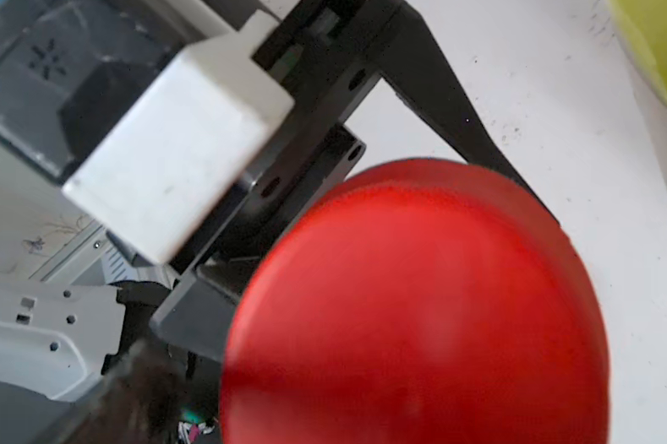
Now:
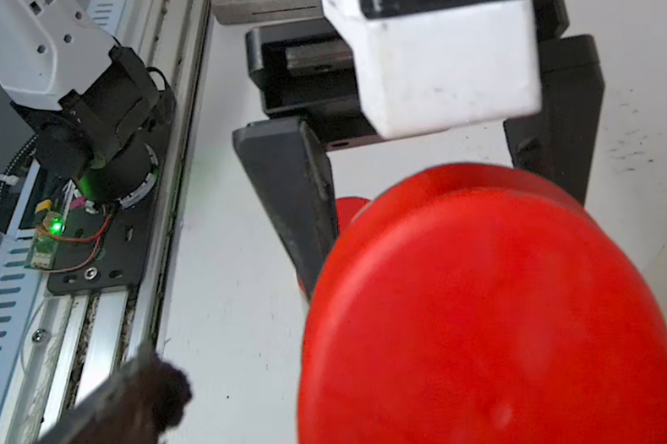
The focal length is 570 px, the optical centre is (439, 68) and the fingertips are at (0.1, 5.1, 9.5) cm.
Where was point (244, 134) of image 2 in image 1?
[171, 317]
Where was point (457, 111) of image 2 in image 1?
[201, 192]
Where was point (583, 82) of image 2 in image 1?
[401, 30]
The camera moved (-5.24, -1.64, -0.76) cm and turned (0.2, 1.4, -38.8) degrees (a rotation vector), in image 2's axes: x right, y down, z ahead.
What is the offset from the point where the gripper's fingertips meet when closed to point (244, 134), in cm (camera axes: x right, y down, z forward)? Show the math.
Same point in image 1: (171, 317)
Lens distortion: small
Without the rotation = (171, 317) rotated by (-0.2, -1.4, 38.8) degrees = (55, 92)
Disparity in x = 55 - 244 = -189 px
Pixels from centre = 55 - 439 = -384 px
Depth = (focal length * move right - pixels from centre * move ahead) / disparity = (570 * (-5.24) - (-384) * (-0.76)) / (-189) = (-2986.8 - 291.84) / (-189) = -3278.64 / (-189) = 17.3 cm
Right of the camera = (x - centre x) * depth / focal length = (244 - 439) * 17.3 / 570 = -5.9 cm
Down from the camera = (y - centre y) * depth / focal length = (134 - 68) * 17.3 / 570 = 2.0 cm
Offset = (right, down, depth) - fingertips = (-5.9, 2.0, 17.3) - (0.1, 5.1, 9.5) = (-6.0, -3.1, 7.8) cm
If I closed now, would that point be between the fingertips? no
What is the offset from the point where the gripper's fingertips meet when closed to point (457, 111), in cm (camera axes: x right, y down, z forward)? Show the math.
Same point in image 1: (201, 192)
Lens distortion: small
Without the rotation = (201, 192) rotated by (-0.2, -1.4, 38.8) degrees = (159, 12)
Disparity in x = 159 - 457 = -298 px
Pixels from centre = 159 - 439 = -280 px
Depth = (focal length * move right - pixels from centre * move ahead) / disparity = (570 * (-5.24) - (-280) * (-0.76)) / (-298) = (-2986.8 - 212.8) / (-298) = -3199.6 / (-298) = 10.7 cm
Right of the camera = (x - centre x) * depth / focal length = (457 - 439) * 10.7 / 570 = 0.3 cm
Down from the camera = (y - centre y) * depth / focal length = (111 - 68) * 10.7 / 570 = 0.8 cm
Offset = (right, down, depth) - fingertips = (0.3, 0.8, 10.7) - (0.1, 5.1, 9.5) = (0.2, -4.3, 1.2) cm
If I closed now, would that point be between the fingertips? no
